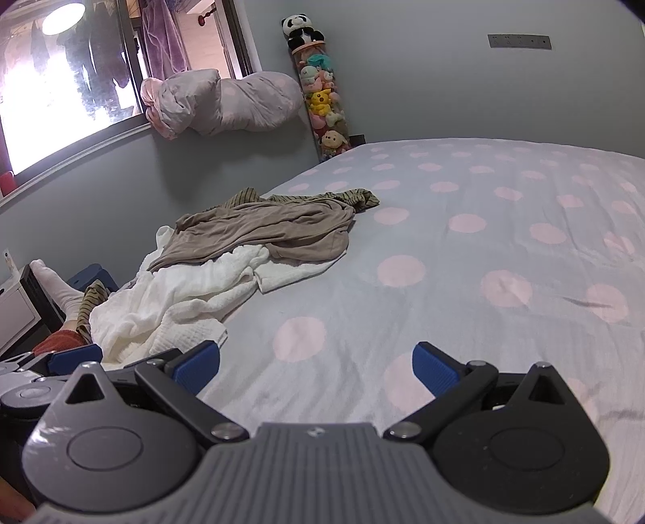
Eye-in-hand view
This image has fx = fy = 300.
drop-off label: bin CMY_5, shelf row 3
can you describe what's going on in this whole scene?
it's a bedroom with a bed covered in a pale sheet with pink dots, and a heap of brown and white clothes sits on its left edge. a tall clear container of plush toys with a panda on top stands in the corner by the window. dark gripper parts with blue pads fill the bottom of the view.

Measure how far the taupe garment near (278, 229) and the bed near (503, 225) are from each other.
385 mm.

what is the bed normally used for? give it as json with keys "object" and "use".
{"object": "bed", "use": "sleeping and resting"}

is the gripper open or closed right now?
it's open, with a wide gap between the jaws.

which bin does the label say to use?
bin CMY_5

